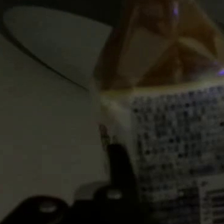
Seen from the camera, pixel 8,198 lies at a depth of 39.9 centimetres.
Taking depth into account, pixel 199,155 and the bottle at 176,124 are 1.3 centimetres apart.
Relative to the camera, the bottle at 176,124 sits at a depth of 13.7 centimetres.
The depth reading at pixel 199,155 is 14.0 centimetres.
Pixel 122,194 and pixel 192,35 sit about 5.4 centimetres from each other.
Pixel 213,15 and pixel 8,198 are 27.2 centimetres apart.
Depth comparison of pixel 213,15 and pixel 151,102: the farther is pixel 213,15.
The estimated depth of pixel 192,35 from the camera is 14.1 centimetres.
